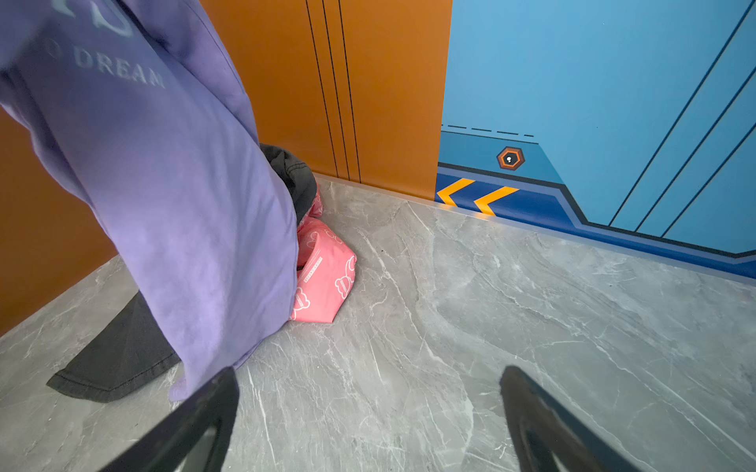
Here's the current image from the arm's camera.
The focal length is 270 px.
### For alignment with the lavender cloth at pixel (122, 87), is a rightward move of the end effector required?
Nope.

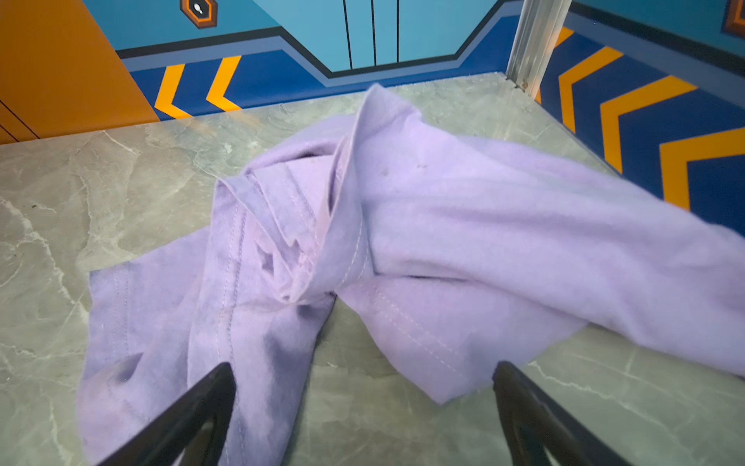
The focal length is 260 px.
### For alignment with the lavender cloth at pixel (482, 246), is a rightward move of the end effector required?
Yep.

